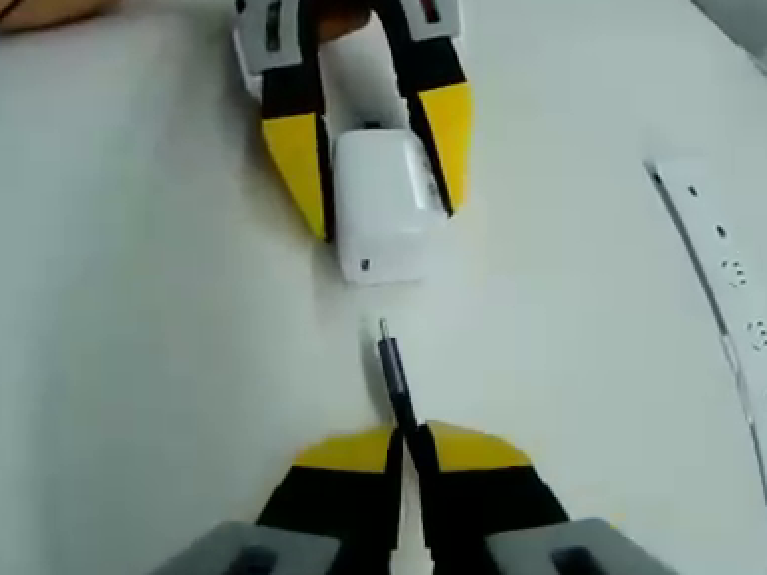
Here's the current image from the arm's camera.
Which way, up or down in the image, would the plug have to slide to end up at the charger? up
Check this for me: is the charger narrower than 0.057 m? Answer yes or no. yes
